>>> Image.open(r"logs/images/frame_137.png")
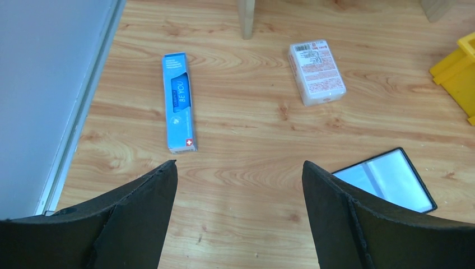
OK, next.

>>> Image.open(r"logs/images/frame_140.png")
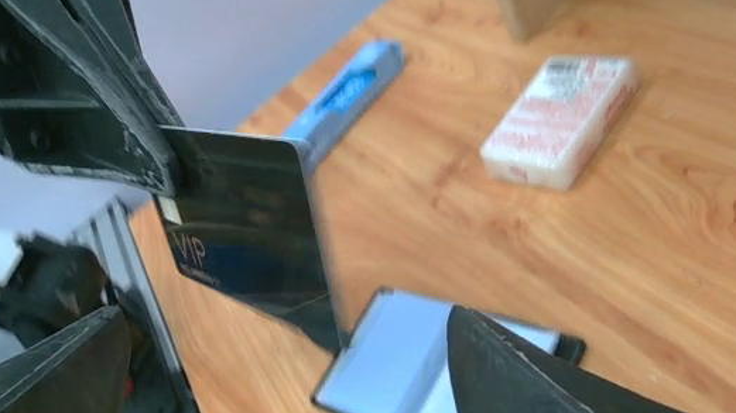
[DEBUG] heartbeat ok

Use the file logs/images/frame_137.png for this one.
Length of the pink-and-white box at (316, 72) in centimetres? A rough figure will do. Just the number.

11

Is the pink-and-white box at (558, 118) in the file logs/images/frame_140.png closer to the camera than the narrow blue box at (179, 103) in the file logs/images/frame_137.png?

No

